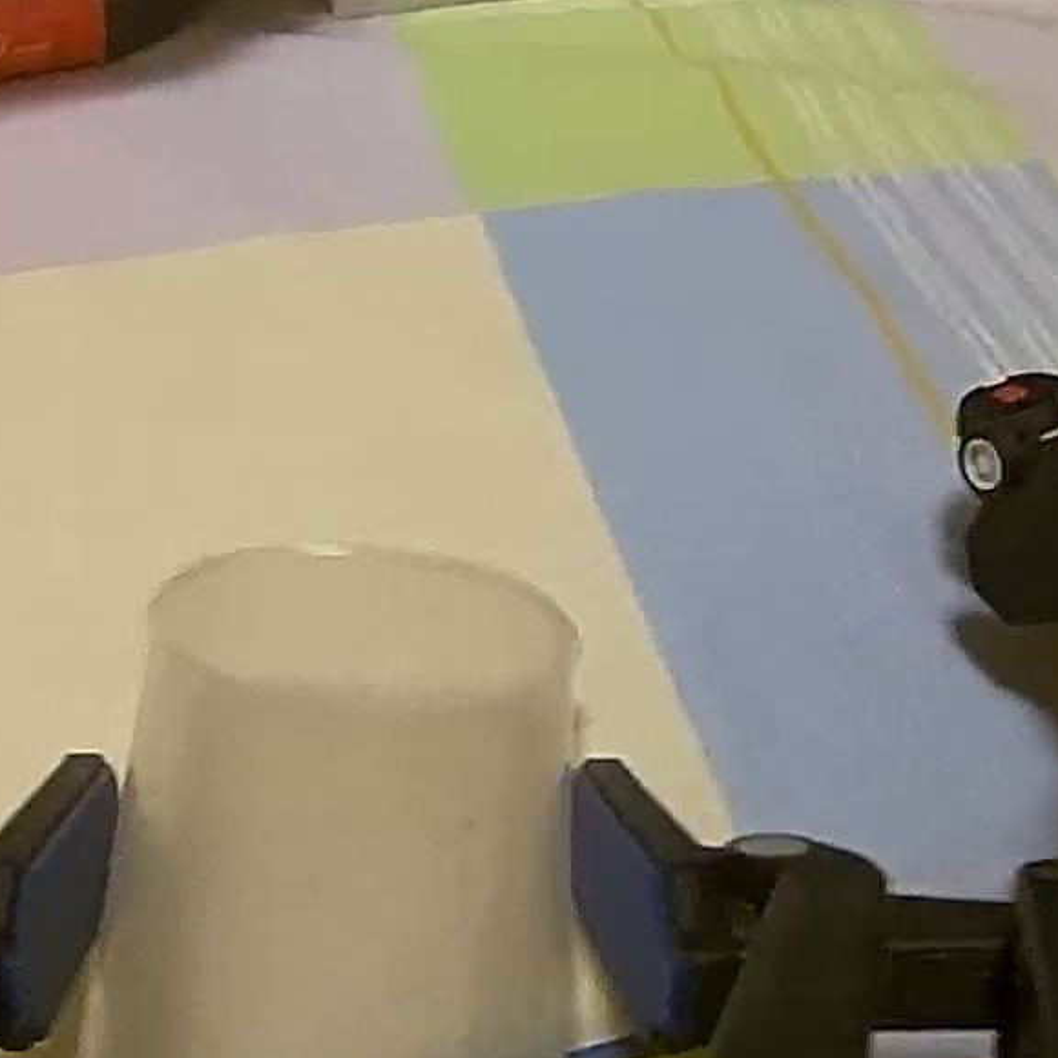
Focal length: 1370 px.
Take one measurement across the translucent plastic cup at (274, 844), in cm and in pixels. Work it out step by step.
True size ≈ 4.7 cm
Endpoints: (118, 843), (563, 848)
Size in pixels = sqrt((563 - 118)^2 + (848 - 843)^2) = 445 px
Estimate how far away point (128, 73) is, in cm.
32.6
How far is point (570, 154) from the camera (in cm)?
29.6
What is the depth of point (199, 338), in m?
0.25
